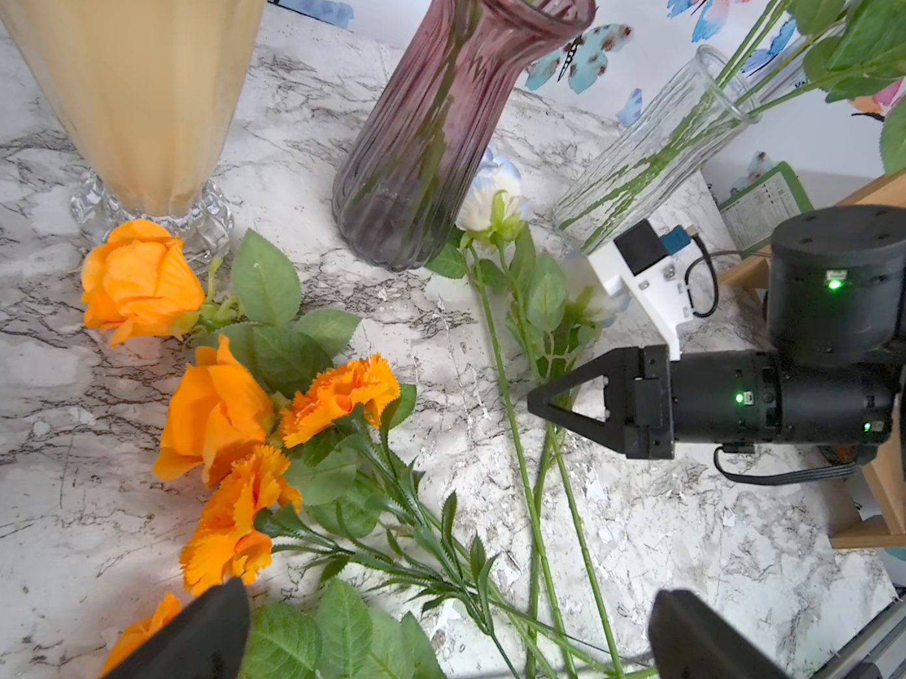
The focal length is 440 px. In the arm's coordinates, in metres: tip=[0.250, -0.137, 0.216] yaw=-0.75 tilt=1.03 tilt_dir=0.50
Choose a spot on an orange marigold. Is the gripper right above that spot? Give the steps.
Orange marigold: at (361, 381)
Going straight down, the gripper lands at: (295, 607)
Error right in the image: about 0.009 m
Error up in the image: about 0.102 m
Image right, in the arm's axes = (cos(yaw), sin(yaw)) = (cos(-0.75), sin(-0.75)) = (0.732, -0.682)
Image up, in the arm's axes = (-sin(yaw), cos(yaw)) = (0.682, 0.732)
Move = error right * image right + error up * image up = 0.009 * (0.732, -0.682) + 0.102 * (0.682, 0.732) = (0.076, 0.069) m
Goal = tip + move = (0.250, -0.137) + (0.076, 0.069) = (0.326, -0.068) m
Distance to move = sqrt(0.076^2 + 0.069^2) = 0.103 m
Lined up (within 0.02 m)? 0.103 >= 0.02, so no
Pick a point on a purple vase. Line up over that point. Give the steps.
Purple vase: at (409, 170)
Going straight down, the gripper lands at: (295, 607)
Error right in the image: about 0.024 m
Error up in the image: about 0.246 m
Image right, in the arm's axes = (cos(yaw), sin(yaw)) = (cos(-0.75), sin(-0.75)) = (0.732, -0.682)
Image up, in the arm's axes = (-sin(yaw), cos(yaw)) = (0.682, 0.732)
Move = error right * image right + error up * image up = 0.024 * (0.732, -0.682) + 0.246 * (0.682, 0.732) = (0.185, 0.164) m
Goal = tip + move = (0.250, -0.137) + (0.185, 0.164) = (0.435, 0.027) m
Distance to move = sqrt(0.185^2 + 0.164^2) = 0.247 m
Already lined up (within 0.02 m)? 0.247 >= 0.02, so no
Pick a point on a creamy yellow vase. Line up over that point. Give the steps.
Creamy yellow vase: at (136, 38)
Going straight down, the gripper lands at: (295, 607)
Error right in the image: about -0.109 m
Error up in the image: about 0.174 m
Image right, in the arm's axes = (cos(yaw), sin(yaw)) = (cos(-0.75), sin(-0.75)) = (0.732, -0.682)
Image up, in the arm's axes = (-sin(yaw), cos(yaw)) = (0.682, 0.732)
Move = error right * image right + error up * image up = -0.109 * (0.732, -0.682) + 0.174 * (0.682, 0.732) = (0.039, 0.202) m
Goal = tip + move = (0.250, -0.137) + (0.039, 0.202) = (0.289, 0.065) m
Distance to move = sqrt(0.039^2 + 0.202^2) = 0.206 m
Already lined up (within 0.02 m)? 0.206 >= 0.02, so no
